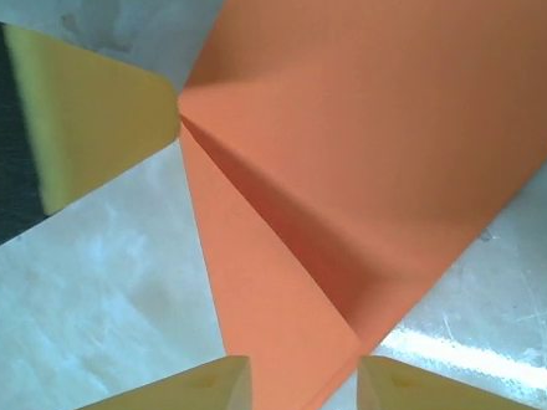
**How big is the depth gap between point column 244, row 262 and point column 464, row 158? Tell me briefly.**
Point column 244, row 262 sits 4.6 centimetres further back.

**Report the depth value at point column 267, row 113. Tell me briefly.**
It's about 15.3 centimetres away.

**How much distance separates the camera from point column 418, row 360? Tell me briefly.**
The camera is 13.9 centimetres from point column 418, row 360.

**From this vantage point, how far off is point column 532, row 112? Tell me briefly.**
11.1 centimetres.

**Can you tell how far point column 408, row 83 is from the camera? Tell me briefly.**
Roughly 12.6 centimetres from the viewpoint.

